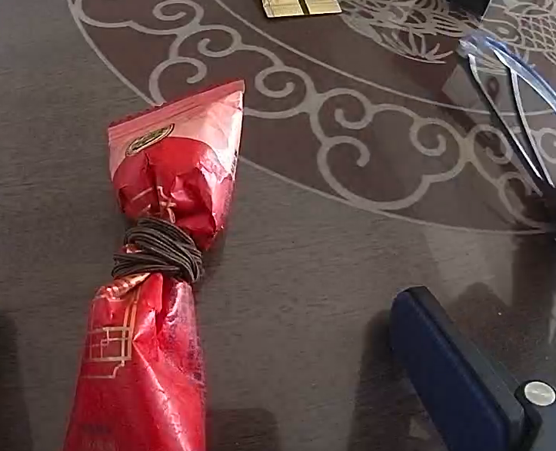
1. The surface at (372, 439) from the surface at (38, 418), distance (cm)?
8.0
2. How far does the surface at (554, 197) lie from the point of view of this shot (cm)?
13.6
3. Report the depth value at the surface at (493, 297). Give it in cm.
13.1
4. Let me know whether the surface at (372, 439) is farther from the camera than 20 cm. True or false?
False.
